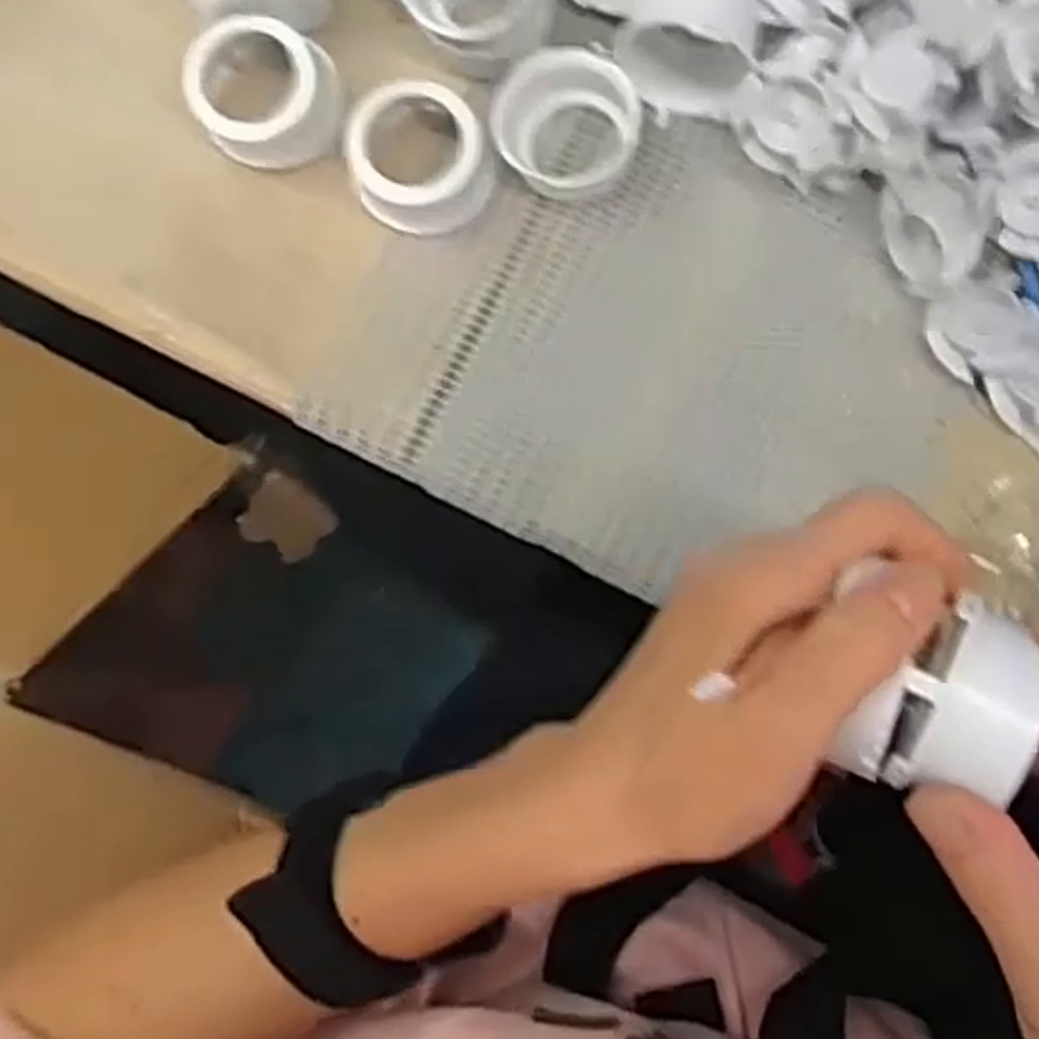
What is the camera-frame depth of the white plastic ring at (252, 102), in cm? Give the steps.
Opposite edges: (182, 92), (341, 92)
True span across the view: about 6.0 cm
Span in pixels = 341 - 182 = 159 px
Focal length: about 1130 px
Depth = focal length * true span / span in pixels = 1130 * 6.0 / 159 = 42.6 cm
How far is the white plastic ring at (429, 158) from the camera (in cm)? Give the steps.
Opposite edges: (420, 79), (420, 238)
True span across the view: about 5.9 cm
Span in pixels = 238 - 79 = 159 px
Depth = focal length * true span / span in pixels = 1130 * 5.9 / 159 = 41.9 cm
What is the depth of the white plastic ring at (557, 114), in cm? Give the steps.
Opposite edges: (488, 123), (644, 123)
True span across the view: about 5.9 cm
Span in pixels = 644 - 488 = 156 px
Depth = focal length * true span / span in pixels = 1130 * 5.9 / 156 = 42.7 cm
